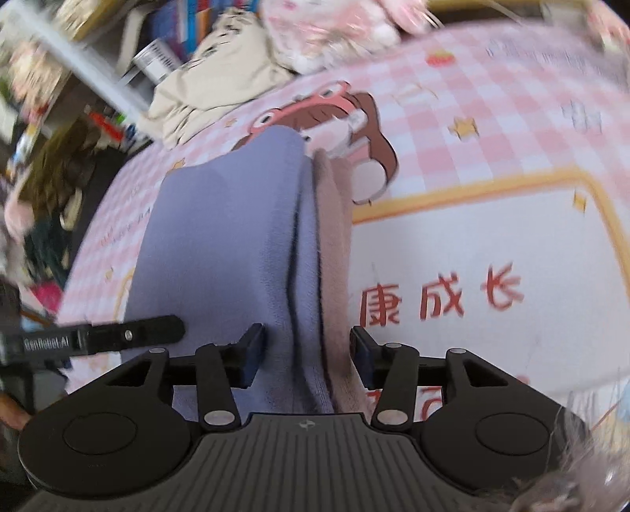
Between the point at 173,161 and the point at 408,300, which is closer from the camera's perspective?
the point at 408,300

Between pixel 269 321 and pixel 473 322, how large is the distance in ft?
0.362

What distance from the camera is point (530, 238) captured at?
5.58 inches

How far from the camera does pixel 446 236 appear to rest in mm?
172

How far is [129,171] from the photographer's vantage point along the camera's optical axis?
581mm

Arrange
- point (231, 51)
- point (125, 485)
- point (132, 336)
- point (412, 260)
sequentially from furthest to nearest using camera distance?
1. point (231, 51)
2. point (412, 260)
3. point (132, 336)
4. point (125, 485)

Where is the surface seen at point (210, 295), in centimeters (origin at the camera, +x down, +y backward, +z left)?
(1.9, -16.2, 5.3)

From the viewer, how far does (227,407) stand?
60 mm

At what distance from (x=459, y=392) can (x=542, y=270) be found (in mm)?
126

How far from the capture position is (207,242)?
0.582 ft

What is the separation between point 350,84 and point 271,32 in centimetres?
15.7

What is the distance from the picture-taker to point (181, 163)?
0.422 metres

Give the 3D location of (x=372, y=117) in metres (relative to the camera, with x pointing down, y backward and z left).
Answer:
(-0.141, -0.257, -0.067)

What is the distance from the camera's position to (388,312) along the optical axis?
0.557 feet

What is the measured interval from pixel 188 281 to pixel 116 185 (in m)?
0.601

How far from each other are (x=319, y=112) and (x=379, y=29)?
15.2 centimetres

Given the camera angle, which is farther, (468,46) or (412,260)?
(468,46)

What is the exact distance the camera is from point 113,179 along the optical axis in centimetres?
63.4

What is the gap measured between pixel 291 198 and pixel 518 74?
11.03 inches

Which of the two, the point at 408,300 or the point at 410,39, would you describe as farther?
the point at 410,39

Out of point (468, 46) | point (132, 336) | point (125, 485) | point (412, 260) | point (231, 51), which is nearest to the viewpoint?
point (125, 485)

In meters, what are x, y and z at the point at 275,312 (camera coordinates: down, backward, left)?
(0.023, -0.132, 0.013)

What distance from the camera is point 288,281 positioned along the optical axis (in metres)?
0.139
